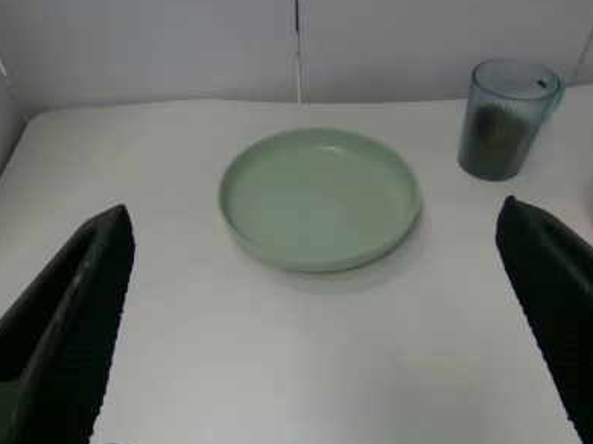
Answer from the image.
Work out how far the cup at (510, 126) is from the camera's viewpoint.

approx. 48.9 centimeters

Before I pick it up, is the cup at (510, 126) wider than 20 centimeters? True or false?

false

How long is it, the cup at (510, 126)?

approx. 12.9 centimeters

